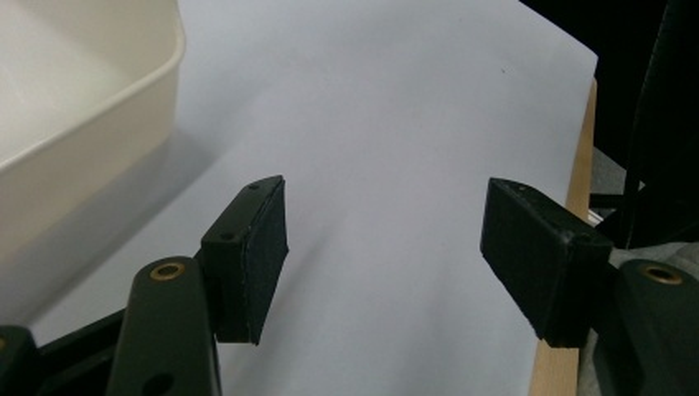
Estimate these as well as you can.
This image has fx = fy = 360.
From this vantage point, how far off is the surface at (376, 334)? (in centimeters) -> The surface at (376, 334) sits about 15.6 cm away.
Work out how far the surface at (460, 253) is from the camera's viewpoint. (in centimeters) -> Approximately 19.3 cm.
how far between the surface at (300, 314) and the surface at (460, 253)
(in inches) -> 3.7 in
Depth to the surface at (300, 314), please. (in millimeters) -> The camera is 149 mm from the surface at (300, 314).
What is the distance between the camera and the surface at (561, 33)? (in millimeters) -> I'd estimate 378 mm.
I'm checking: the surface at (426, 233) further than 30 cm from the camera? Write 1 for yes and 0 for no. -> 0
